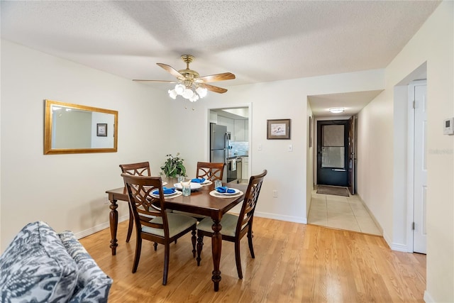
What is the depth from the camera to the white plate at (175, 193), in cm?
206.5
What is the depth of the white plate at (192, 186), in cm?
238.5
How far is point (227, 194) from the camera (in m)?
2.131
